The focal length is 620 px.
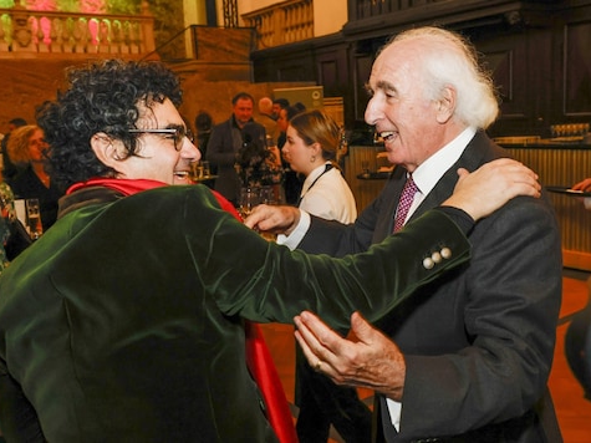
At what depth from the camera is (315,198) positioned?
327cm

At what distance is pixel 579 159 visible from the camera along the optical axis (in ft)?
17.2

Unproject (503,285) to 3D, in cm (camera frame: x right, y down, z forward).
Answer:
(43, 13, 128)

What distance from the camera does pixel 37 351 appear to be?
1191 mm

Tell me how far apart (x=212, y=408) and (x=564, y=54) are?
6991mm

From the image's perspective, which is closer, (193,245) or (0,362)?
(193,245)

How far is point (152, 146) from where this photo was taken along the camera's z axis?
1413 millimetres

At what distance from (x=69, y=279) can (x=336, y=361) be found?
510mm

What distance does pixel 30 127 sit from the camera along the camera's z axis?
163 inches

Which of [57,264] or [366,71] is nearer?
[57,264]

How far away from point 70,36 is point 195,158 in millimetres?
13745

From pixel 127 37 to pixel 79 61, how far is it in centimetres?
169

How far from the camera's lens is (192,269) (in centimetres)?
114

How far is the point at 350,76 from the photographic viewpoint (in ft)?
34.6

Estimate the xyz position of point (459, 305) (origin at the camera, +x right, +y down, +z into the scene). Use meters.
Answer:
(0.37, 0.19, 1.40)

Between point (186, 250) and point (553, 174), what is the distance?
16.7ft

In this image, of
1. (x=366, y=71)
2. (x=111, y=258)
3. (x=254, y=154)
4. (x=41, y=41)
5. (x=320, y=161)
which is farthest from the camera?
(x=41, y=41)

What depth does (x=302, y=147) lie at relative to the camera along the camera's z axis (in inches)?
137

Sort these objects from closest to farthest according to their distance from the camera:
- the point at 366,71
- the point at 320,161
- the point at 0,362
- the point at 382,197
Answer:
the point at 0,362 < the point at 382,197 < the point at 320,161 < the point at 366,71

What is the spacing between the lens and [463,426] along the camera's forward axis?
3.90 ft

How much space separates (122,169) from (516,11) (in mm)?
6516

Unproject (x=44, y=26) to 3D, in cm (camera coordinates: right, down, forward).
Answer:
(-545, -422, 1362)

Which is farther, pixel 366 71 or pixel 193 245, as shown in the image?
pixel 366 71
